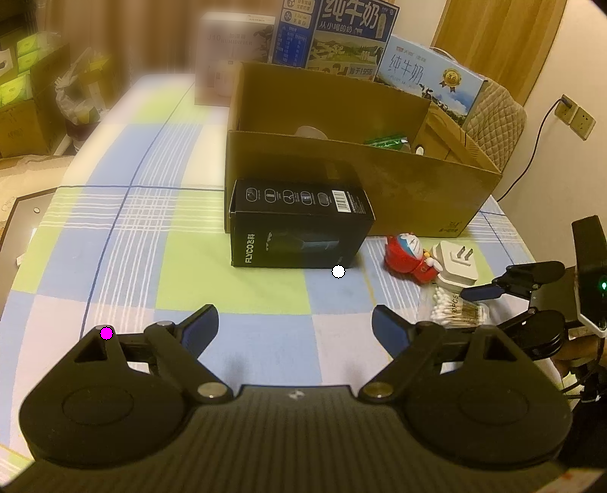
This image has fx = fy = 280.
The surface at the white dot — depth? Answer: 0.30 meters
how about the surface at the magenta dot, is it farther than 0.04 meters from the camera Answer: yes
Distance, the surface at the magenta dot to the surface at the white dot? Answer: 0.25 meters
